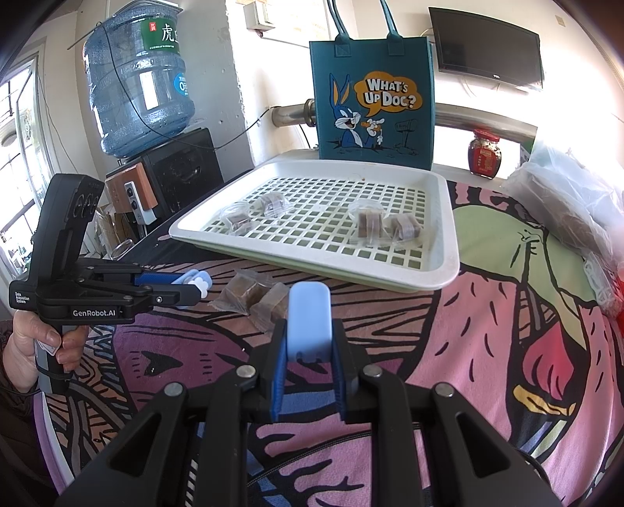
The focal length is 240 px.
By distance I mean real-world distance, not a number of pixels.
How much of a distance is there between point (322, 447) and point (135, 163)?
554mm

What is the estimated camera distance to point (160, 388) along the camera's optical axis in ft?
0.46

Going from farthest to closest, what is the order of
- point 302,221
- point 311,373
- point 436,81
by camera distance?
point 436,81 → point 302,221 → point 311,373

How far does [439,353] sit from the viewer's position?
14.2 centimetres

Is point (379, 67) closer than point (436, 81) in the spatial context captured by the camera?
Yes

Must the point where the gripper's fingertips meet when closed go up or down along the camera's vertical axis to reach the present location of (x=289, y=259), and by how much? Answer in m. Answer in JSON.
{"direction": "up", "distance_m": 0.040}

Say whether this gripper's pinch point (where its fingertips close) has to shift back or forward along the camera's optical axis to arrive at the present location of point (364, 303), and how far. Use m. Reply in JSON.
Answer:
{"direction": "forward", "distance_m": 0.059}

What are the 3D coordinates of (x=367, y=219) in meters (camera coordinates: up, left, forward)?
(0.042, -0.056, 0.223)

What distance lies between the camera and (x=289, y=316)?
10.8 cm

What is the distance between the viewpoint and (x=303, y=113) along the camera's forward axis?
0.54 metres

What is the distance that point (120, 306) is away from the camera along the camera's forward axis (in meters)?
0.12

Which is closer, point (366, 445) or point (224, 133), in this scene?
point (366, 445)

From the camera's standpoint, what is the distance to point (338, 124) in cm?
46.0

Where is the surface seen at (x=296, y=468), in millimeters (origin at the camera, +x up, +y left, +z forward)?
(-114, 7, 97)

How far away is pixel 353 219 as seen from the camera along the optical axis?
0.26 m

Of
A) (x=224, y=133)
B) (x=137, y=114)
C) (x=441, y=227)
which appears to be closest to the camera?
(x=441, y=227)

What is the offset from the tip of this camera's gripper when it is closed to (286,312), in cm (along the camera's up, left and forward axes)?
(0.1, 1.8, 3.9)

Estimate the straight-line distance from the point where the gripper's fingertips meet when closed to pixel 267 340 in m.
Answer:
0.06

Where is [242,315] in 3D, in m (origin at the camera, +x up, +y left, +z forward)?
(-0.044, 0.056, 0.193)

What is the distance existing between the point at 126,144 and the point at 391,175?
0.54 metres

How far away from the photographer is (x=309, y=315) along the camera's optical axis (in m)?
0.11

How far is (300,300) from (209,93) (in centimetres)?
64.7

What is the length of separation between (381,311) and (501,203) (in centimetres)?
30.9

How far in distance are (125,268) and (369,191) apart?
320 millimetres

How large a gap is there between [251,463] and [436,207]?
0.29 m

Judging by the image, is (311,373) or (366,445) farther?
(311,373)

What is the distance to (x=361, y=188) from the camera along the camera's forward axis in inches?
13.15
